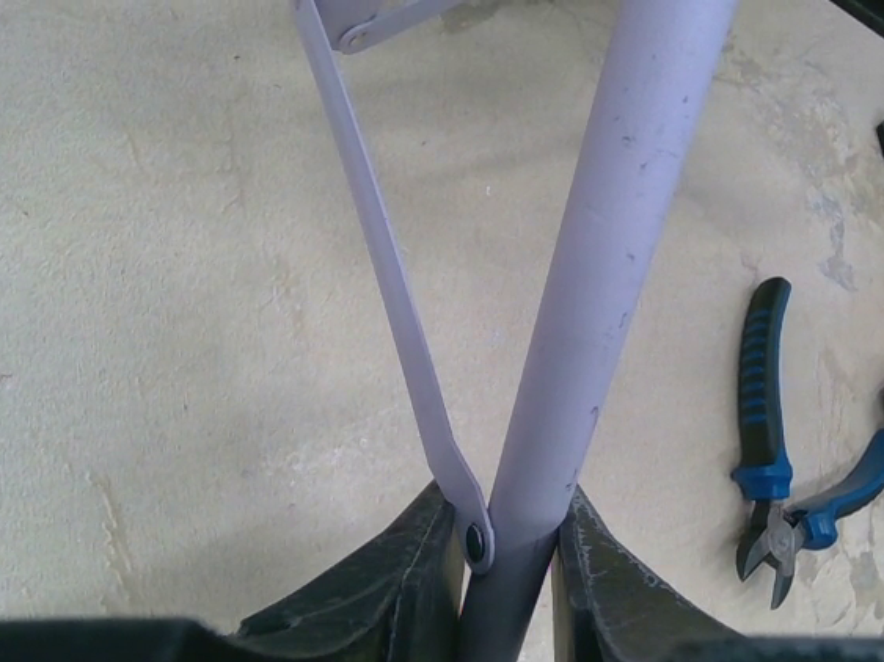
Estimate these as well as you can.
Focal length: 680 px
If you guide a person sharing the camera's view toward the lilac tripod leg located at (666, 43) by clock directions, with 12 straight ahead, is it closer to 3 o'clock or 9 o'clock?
3 o'clock
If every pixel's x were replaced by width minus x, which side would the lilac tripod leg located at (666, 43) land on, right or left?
left
